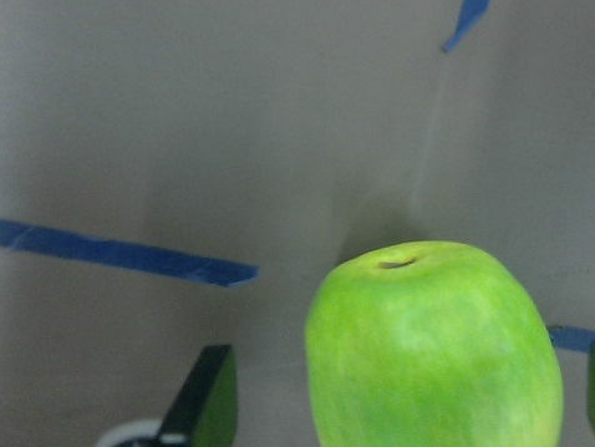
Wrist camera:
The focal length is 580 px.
- For the green apple at pixel (435, 348), give the up-or-down offset from the gripper's boresight in the wrist image.
- I'd say 0.3 centimeters up.
- how far left-right is the green apple at pixel (435, 348) relative to the hand
- Around 0.7 centimeters right.
